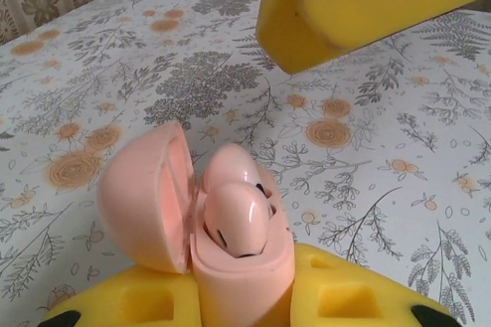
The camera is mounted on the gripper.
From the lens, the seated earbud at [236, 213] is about 7.2 cm away.
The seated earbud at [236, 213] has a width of 1.3 cm.
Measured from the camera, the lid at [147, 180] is 6.9 cm away.
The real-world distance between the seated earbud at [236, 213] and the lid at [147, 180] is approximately 1.7 cm.
